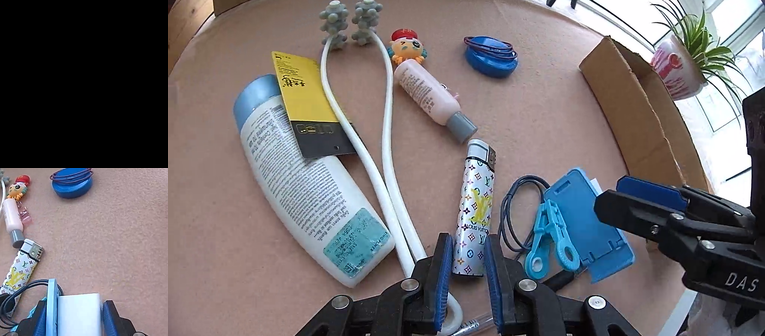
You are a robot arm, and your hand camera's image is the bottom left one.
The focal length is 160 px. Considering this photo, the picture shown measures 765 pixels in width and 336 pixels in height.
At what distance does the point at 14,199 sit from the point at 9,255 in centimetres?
7.7

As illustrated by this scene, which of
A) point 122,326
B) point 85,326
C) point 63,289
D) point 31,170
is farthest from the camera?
point 31,170

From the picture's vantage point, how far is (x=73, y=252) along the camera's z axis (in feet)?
0.528

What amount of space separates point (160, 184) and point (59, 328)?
0.186 m

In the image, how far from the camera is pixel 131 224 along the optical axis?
6.28 inches

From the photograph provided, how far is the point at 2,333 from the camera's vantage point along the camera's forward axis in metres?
0.143

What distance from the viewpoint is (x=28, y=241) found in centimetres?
15.7

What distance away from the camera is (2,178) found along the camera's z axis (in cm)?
21.6

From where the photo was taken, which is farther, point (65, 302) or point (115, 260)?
point (115, 260)

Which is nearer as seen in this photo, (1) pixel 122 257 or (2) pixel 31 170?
(1) pixel 122 257

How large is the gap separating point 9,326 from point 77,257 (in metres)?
0.101

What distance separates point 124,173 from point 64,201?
0.084 meters

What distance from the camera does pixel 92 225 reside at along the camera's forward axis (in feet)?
0.552

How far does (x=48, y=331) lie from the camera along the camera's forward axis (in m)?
0.094

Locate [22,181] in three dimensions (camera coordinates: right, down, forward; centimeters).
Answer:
(-8.6, -10.1, 20.8)

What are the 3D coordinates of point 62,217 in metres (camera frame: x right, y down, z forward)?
(-0.024, -0.038, 0.181)

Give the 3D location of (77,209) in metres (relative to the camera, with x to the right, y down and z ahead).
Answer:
(-0.007, -0.048, 0.181)

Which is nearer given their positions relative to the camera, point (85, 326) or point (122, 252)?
point (85, 326)

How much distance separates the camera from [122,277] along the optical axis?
0.141 m

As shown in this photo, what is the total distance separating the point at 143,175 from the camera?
0.181 metres

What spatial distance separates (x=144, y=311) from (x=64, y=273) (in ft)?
0.268

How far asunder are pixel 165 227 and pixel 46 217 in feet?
0.434

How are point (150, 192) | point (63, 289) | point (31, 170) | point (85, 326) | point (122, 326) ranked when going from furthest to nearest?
point (31, 170), point (150, 192), point (63, 289), point (85, 326), point (122, 326)
